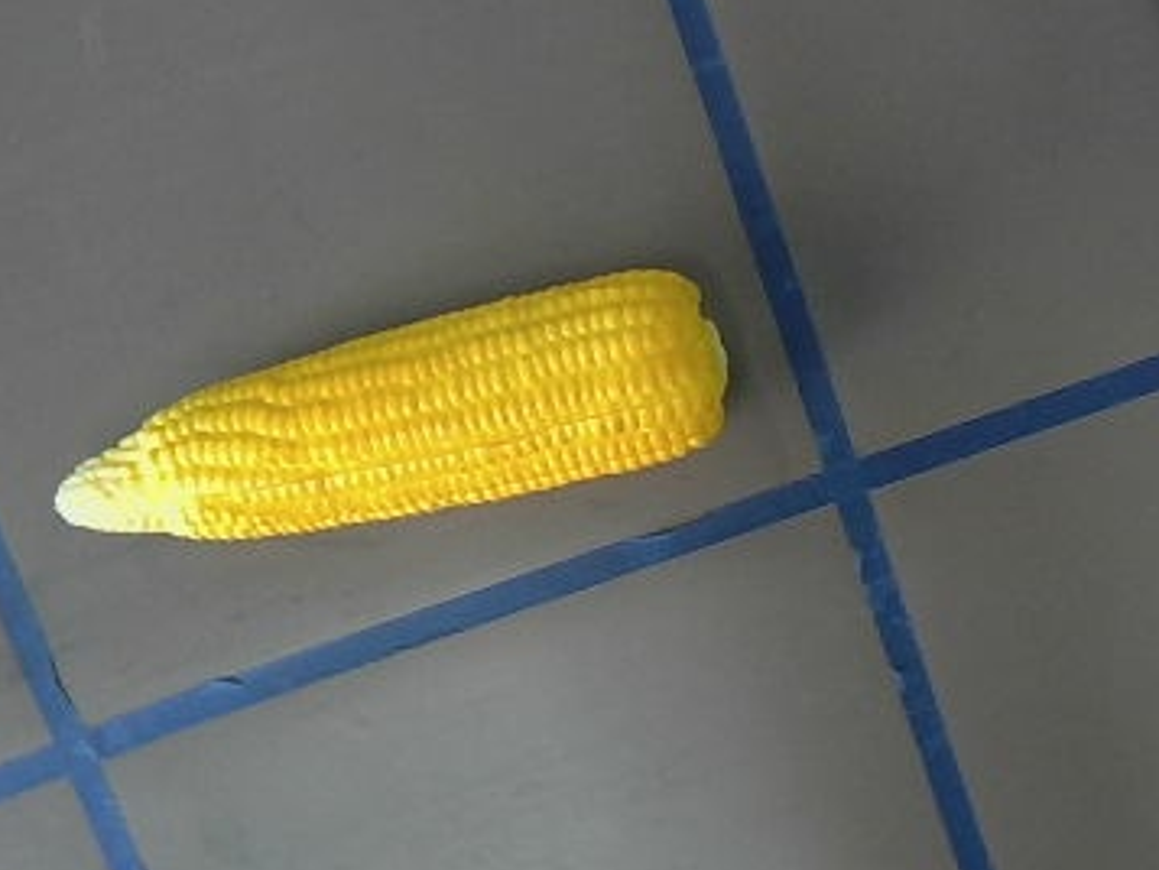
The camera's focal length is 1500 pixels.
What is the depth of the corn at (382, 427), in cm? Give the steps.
Actual size ≈ 18.5 cm
Edges: (55, 504), (723, 348)
Size in the image = √((723 - 55)² + (504 - 348)²) = 686 px
Distance from the camera = focal length × actual size / size in the image = 1500 × 18.5 / 686 = 40.5 cm
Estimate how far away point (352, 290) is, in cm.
42.5
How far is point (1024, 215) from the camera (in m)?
0.423
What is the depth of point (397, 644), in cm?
43.8
